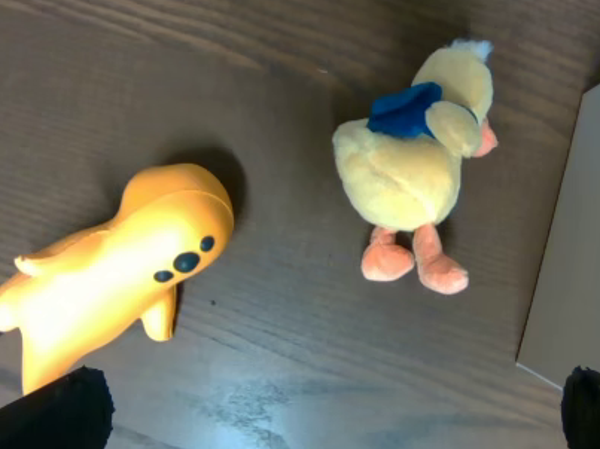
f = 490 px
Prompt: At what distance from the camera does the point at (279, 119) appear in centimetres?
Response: 31.7 cm

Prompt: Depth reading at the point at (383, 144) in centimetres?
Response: 25.3 cm

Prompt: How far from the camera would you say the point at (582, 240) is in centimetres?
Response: 26.0 cm

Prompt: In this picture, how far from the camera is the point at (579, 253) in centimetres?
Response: 26.0 cm

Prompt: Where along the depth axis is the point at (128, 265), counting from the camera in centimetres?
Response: 25.3 cm

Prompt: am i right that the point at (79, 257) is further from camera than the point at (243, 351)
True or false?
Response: false

